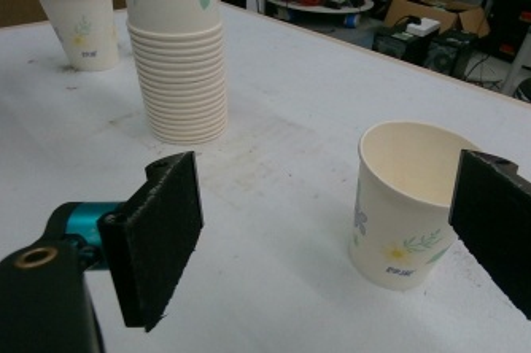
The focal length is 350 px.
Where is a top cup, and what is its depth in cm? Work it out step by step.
Position in the image: (156, 16)
Opposite edges: (129, 17), (220, 17)
Apparent size = 220 - 129 = 91 px
Real size: about 6.4 cm
Depth = focal length * real size / apparent size = 350 * 6.4 / 91 = 24.6 cm
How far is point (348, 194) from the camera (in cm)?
27.2
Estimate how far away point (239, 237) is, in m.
0.230
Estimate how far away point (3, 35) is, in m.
0.457
